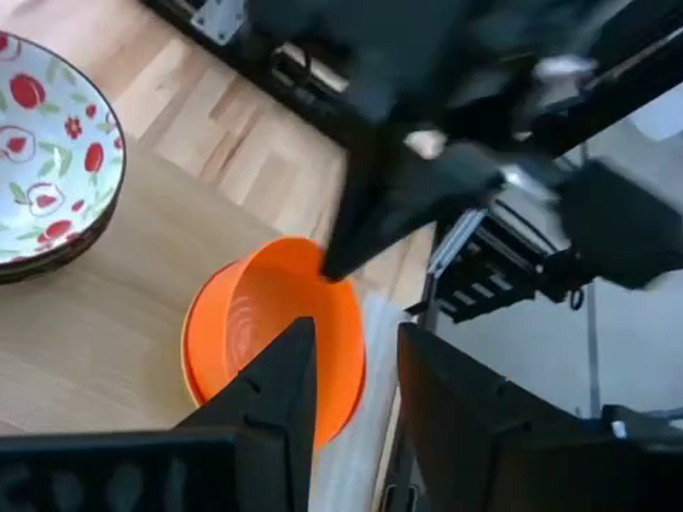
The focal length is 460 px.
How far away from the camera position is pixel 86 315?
10.48 inches

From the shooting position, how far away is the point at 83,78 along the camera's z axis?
0.742 feet

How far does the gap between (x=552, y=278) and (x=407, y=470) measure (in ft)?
1.903

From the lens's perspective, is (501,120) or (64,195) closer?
(501,120)

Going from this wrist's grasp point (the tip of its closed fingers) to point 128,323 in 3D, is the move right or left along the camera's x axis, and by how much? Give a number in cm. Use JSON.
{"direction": "left", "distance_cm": 13.7}

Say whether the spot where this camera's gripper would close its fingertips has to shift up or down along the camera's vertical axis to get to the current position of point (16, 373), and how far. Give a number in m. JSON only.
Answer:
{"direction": "down", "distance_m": 0.043}

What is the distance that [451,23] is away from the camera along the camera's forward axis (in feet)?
0.388

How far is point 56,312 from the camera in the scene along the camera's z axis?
258mm

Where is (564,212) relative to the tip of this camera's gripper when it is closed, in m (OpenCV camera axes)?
(0.064, -0.034, 0.037)

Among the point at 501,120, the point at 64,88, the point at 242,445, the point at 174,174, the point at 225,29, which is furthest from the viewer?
the point at 225,29

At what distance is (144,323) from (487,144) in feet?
0.738

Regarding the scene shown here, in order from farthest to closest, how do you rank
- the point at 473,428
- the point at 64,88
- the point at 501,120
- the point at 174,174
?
the point at 174,174 > the point at 64,88 > the point at 501,120 > the point at 473,428

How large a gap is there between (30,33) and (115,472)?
592 mm

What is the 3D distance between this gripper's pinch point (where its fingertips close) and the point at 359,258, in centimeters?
9.3

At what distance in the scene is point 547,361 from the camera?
2198mm

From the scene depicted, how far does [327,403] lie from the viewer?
0.269 metres

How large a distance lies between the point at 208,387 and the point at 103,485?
0.210 meters

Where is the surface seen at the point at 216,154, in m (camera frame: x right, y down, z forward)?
(-0.150, -0.122, 0.547)

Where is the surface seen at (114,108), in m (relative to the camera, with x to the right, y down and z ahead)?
(-0.250, -0.162, 0.494)

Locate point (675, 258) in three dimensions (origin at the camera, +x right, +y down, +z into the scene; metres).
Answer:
(0.096, 0.001, 0.135)

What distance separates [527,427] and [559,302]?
0.863 meters

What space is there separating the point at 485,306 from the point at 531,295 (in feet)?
0.274

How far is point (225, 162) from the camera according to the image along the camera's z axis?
0.549 meters

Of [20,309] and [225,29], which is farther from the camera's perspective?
[225,29]

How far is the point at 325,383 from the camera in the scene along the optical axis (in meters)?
0.277

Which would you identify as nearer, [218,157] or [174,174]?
[174,174]

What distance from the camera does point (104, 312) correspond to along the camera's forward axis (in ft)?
0.895
